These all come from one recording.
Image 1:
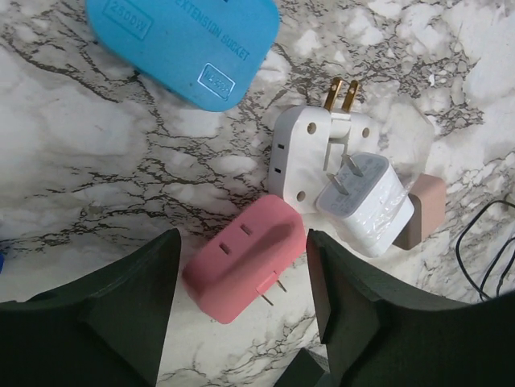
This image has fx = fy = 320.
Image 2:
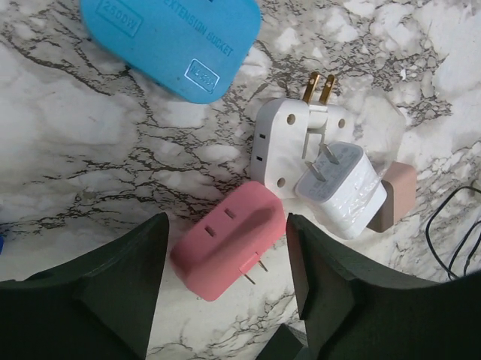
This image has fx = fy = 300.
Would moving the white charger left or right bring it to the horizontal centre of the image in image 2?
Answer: left
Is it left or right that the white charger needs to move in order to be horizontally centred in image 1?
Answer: left
